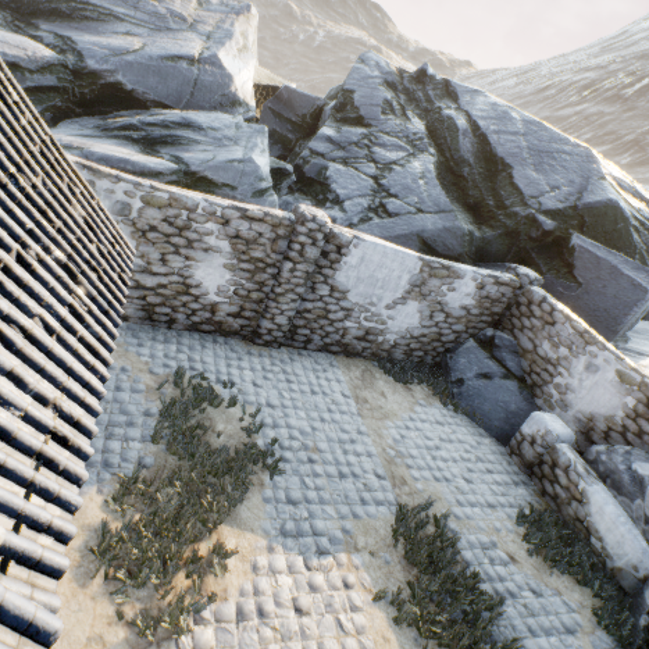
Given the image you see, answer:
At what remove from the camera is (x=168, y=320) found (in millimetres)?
9206

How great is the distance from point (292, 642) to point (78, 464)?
3.97m

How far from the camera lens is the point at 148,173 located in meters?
10.4

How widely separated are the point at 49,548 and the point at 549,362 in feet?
34.3

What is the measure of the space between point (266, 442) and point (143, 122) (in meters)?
10.3

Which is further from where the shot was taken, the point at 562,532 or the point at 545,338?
the point at 545,338

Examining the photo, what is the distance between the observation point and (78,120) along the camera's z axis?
43.8 feet

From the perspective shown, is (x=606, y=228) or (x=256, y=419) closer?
(x=256, y=419)

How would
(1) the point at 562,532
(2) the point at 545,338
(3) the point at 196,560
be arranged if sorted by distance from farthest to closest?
(2) the point at 545,338 → (1) the point at 562,532 → (3) the point at 196,560

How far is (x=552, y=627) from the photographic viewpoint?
715cm

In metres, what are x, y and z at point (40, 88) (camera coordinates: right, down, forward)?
(-8.72, -7.28, 12.63)

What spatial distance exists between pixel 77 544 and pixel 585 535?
27.7ft

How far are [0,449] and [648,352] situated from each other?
1394 centimetres

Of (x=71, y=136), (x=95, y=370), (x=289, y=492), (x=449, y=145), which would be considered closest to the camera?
(x=95, y=370)

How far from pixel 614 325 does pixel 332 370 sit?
25.4 feet

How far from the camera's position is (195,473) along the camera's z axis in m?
6.61

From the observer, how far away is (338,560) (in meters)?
6.61

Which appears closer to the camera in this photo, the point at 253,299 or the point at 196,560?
the point at 196,560

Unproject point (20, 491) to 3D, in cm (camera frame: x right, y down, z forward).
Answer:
(-166, 89, 245)

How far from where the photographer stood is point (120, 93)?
45.7ft

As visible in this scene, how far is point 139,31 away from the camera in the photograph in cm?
1539

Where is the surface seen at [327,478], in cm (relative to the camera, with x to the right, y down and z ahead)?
(3, 252, 773)

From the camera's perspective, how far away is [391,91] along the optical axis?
16.8 m
